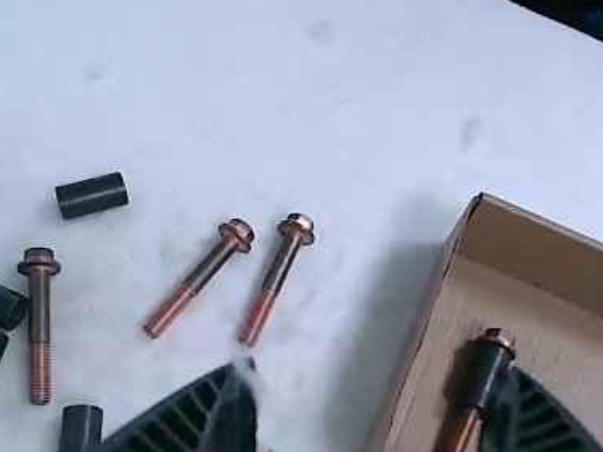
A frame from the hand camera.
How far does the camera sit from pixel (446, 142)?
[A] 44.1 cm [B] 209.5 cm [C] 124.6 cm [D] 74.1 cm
[A] 44.1 cm

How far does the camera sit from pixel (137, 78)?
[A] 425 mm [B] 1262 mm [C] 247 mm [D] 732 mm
[A] 425 mm

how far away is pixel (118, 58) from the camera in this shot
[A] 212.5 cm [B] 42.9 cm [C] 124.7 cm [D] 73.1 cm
[B] 42.9 cm

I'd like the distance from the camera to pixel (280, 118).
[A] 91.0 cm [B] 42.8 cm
[B] 42.8 cm

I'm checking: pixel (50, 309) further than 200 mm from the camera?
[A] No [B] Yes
[B] Yes

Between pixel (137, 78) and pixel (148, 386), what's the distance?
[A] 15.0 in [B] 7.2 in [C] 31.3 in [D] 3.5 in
[B] 7.2 in

